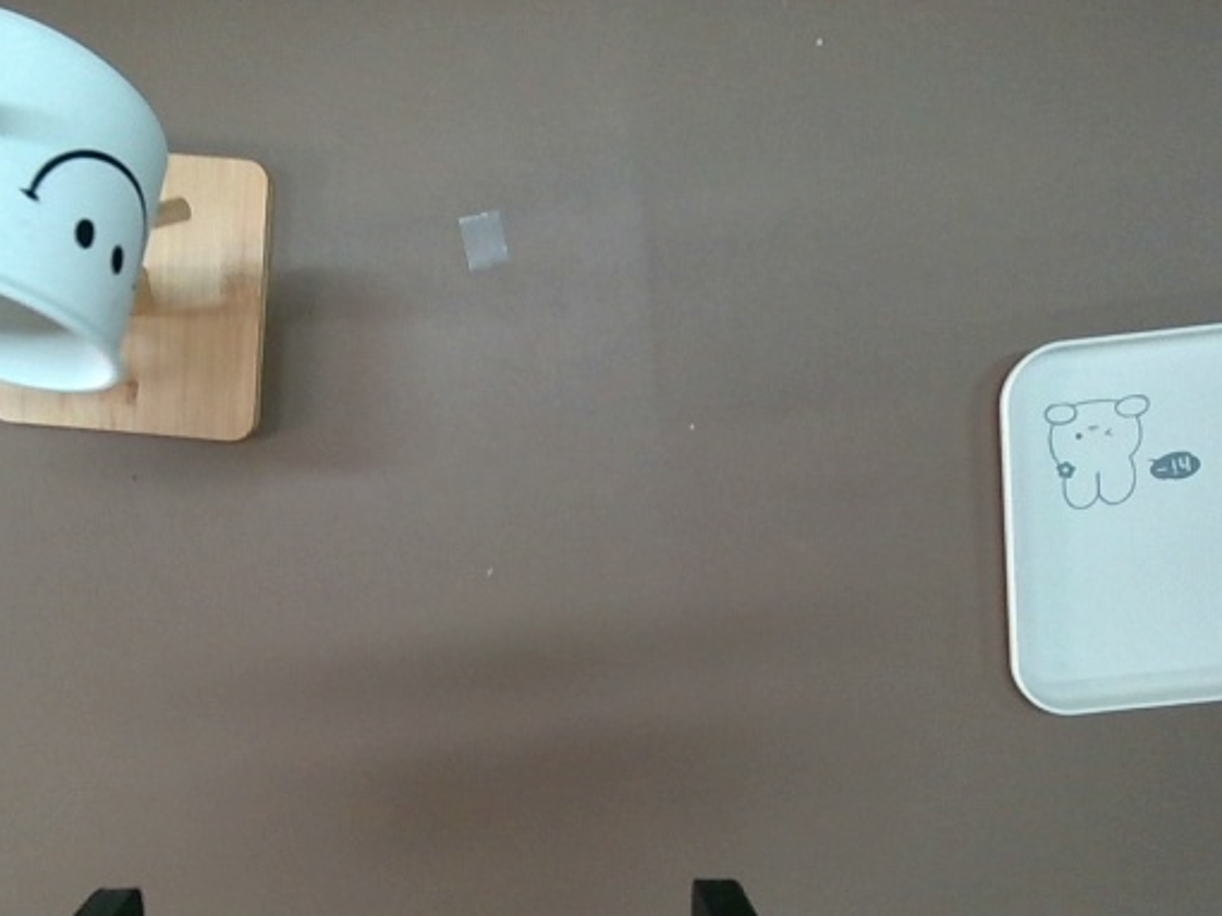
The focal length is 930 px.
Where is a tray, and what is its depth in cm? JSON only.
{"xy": [1122, 426], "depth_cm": 53.0}
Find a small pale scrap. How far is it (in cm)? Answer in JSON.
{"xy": [484, 235], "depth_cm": 53.2}
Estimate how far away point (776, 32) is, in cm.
51.3
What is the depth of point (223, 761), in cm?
57.5
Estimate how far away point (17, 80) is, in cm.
25.4
